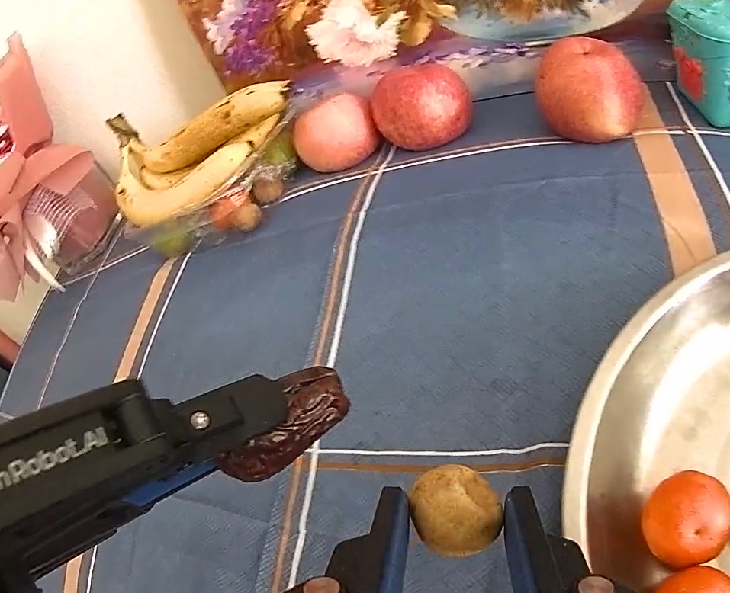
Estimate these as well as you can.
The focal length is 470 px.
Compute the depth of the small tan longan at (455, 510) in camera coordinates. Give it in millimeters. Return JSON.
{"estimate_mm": 107}
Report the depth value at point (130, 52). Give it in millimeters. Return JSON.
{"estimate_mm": 482}
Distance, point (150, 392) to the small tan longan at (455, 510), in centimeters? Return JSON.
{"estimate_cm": 30.7}
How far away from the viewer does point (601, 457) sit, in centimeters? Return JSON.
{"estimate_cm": 14.8}
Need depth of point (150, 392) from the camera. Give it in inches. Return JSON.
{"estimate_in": 13.5}
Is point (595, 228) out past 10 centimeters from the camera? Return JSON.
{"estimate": true}
